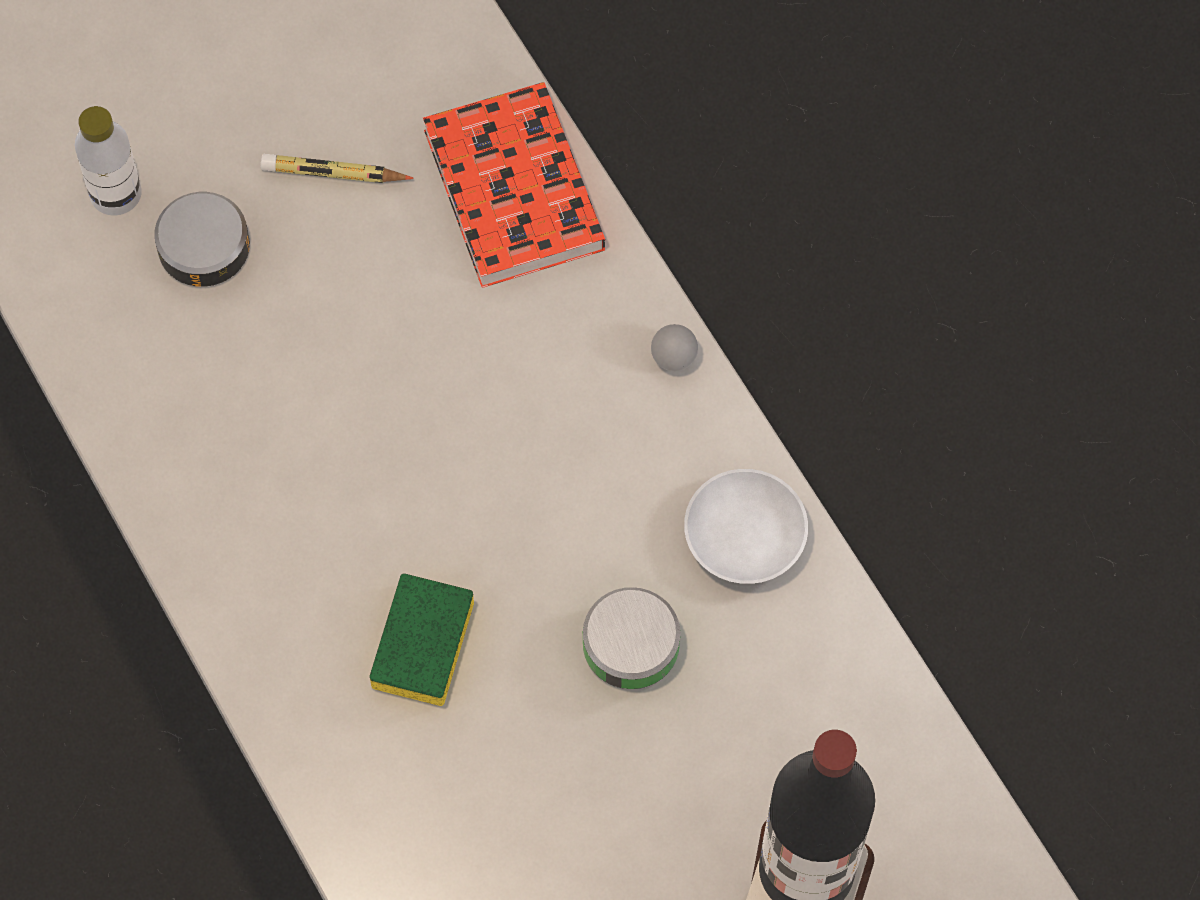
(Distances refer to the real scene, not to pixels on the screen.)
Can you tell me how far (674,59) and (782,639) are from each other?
1180 millimetres

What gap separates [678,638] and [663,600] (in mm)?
37

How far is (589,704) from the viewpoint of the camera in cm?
274.2

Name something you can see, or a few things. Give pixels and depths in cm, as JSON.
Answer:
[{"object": "bowl", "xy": [746, 526], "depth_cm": 280.5}, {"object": "bottle", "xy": [817, 822], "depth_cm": 228.2}]

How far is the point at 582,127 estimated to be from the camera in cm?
372.2

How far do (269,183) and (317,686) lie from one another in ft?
1.64

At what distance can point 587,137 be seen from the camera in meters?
3.72

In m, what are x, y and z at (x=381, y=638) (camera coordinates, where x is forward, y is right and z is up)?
(2.736, -0.190, -0.164)

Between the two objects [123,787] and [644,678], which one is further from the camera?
[123,787]

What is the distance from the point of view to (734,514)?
281.0cm

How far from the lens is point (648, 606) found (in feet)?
8.99

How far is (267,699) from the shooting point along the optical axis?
2.74 m

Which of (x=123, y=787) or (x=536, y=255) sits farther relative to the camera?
(x=123, y=787)

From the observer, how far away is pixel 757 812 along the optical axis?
270.4cm

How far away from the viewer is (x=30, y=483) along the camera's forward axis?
353.5 centimetres

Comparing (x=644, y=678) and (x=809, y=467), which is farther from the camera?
(x=809, y=467)

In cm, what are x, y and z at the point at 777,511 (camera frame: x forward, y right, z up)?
(280.9, 15.8, -5.5)

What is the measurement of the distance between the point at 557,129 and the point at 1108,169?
0.99m
